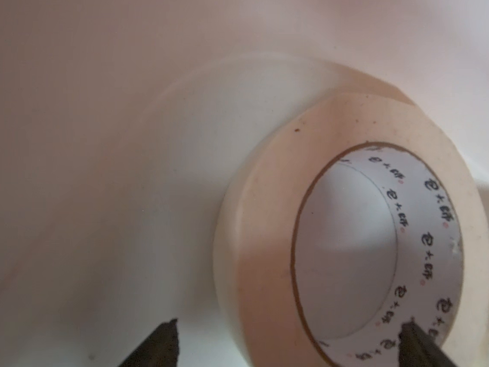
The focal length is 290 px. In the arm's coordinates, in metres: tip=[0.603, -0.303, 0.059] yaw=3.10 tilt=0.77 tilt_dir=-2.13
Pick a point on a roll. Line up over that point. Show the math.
Roll: at (361, 138)
Spot straight below the gripper: (283, 336)
Error right in the picture ≈ 0.029 m
Error up in the picture ≈ 0.065 m
Picture right, in the arm's axes = (cos(yaw), sin(yaw)) = (cos(3.10), sin(3.10)) = (-0.999, 0.042)
Picture up, in the arm's axes = (-sin(yaw), cos(yaw)) = (-0.042, -0.999)
Move = error right · picture right + error up · picture up = 0.029 · (-0.999, 0.042) + 0.065 · (-0.042, -0.999) = (-0.032, -0.064) m
Goal = tip + move = (0.603, -0.303) + (-0.032, -0.064) = (0.571, -0.367) m
Distance to move = √((-0.032)² + (-0.064)²) = 0.072 m
Lined up before moving (within 0.02 m)? 0.072 ≥ 0.02, so no
